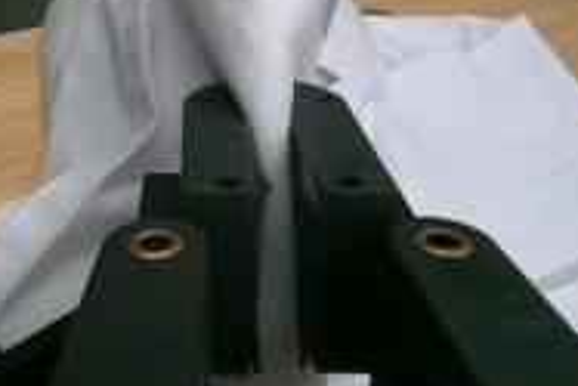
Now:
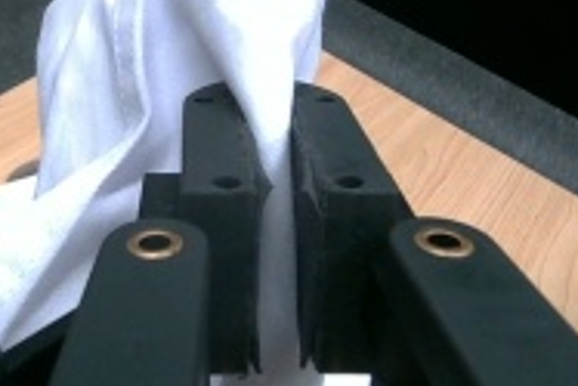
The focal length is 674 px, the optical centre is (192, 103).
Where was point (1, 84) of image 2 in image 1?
hidden
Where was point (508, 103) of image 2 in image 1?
out of view
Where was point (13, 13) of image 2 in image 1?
out of view
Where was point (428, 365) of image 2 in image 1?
on the gripper
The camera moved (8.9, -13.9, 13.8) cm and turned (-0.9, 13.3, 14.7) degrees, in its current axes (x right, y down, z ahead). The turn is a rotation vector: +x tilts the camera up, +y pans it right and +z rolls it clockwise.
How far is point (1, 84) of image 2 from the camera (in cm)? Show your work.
Same point in image 1: hidden, so can't triangulate
Depth ≈ 135.4 cm
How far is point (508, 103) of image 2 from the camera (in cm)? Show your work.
Same point in image 1: out of view, so can't triangulate
Depth ≈ 146.2 cm
